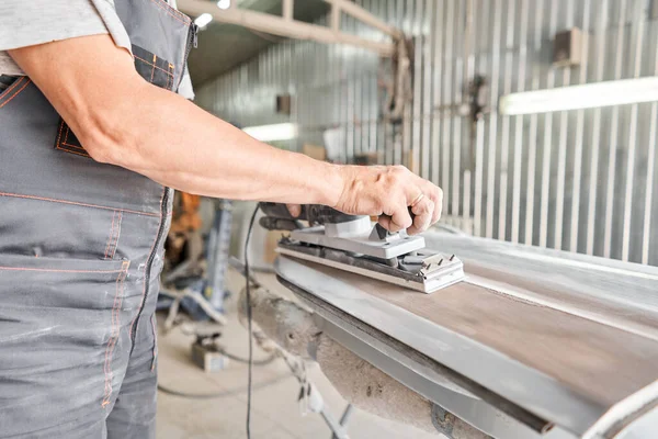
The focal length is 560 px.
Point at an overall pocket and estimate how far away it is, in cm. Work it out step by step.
Position in the image: (145, 70)
Edges: (55, 147), (165, 59)
Apparent span = √((165 - 55)² + (147 - 59)²) = 141 px
True span ≈ 13.5 cm
Depth = focal length × true span / apparent span = 560 × 13.5 / 141 = 53.6 cm
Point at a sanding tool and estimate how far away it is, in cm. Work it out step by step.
Position in the image: (361, 247)
Edges: (260, 218), (462, 278)
Apparent span = √((462 - 260)² + (278 - 218)²) = 211 px
True span ≈ 26.2 cm
Depth = focal length × true span / apparent span = 560 × 26.2 / 211 = 69.5 cm
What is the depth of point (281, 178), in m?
0.488
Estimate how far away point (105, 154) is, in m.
0.450
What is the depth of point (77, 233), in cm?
50.4
